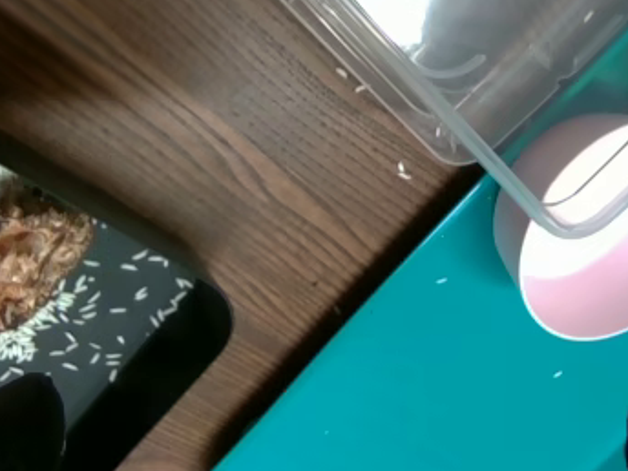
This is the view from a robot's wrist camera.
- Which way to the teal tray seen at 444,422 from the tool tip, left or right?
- Right.
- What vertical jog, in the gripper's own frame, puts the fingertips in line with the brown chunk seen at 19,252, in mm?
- Down 42 mm.
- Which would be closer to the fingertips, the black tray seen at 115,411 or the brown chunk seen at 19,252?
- The brown chunk.
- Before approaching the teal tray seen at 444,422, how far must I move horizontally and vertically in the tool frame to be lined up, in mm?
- Right 61 mm, down 218 mm.
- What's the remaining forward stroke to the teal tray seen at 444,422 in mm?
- 201 mm.
